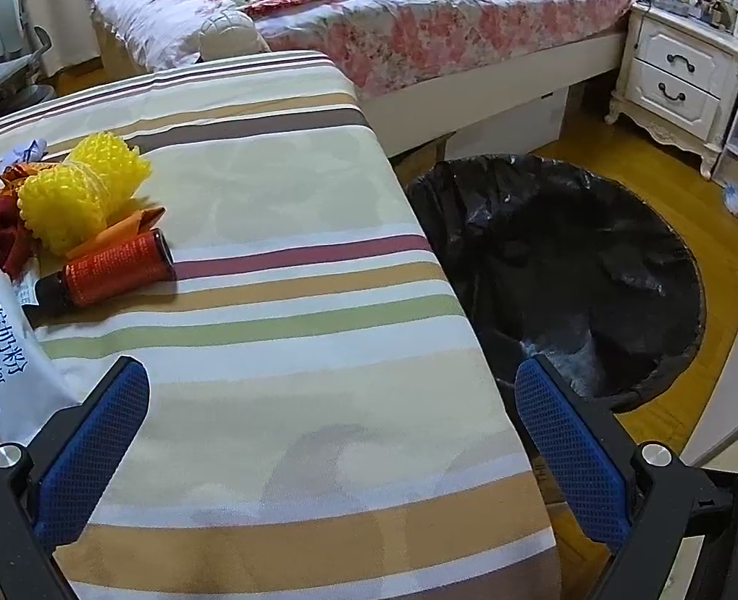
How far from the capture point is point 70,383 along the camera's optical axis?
157mm

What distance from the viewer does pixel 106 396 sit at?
8.9 centimetres

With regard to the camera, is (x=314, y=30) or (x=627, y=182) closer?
(x=314, y=30)

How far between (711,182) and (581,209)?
1.555 metres

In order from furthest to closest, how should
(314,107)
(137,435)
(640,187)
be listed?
(640,187) > (314,107) > (137,435)

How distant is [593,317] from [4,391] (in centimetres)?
44.1

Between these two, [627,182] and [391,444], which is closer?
[391,444]

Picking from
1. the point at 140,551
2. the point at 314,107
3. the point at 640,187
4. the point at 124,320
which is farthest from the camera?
the point at 640,187

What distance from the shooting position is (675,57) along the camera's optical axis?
1.200 m

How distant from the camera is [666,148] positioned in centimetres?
149.3

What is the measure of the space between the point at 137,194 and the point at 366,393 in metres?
0.188

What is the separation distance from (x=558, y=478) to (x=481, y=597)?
60 mm

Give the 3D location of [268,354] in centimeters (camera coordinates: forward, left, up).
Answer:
(17.5, 4.0, -2.2)

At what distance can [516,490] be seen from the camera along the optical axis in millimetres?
143

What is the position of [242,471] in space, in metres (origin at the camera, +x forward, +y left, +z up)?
(0.143, 0.042, -0.061)

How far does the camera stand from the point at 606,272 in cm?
38.4

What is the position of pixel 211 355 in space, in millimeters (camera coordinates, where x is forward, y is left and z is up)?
(173, 63, -24)

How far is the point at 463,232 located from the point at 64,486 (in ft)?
1.217

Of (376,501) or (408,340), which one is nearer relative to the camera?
(376,501)

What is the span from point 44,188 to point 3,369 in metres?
0.093

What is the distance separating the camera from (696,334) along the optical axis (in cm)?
25.4

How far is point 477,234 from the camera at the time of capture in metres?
0.397

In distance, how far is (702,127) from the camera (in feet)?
4.138
